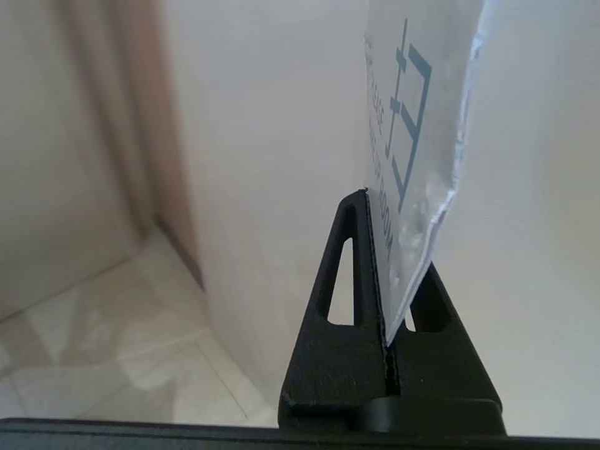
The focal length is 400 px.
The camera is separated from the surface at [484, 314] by 200 mm.
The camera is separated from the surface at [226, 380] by 815 mm.
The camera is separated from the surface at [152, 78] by 584 mm.
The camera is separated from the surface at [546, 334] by 173 mm.
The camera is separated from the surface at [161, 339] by 860 mm.
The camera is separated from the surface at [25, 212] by 724 mm.
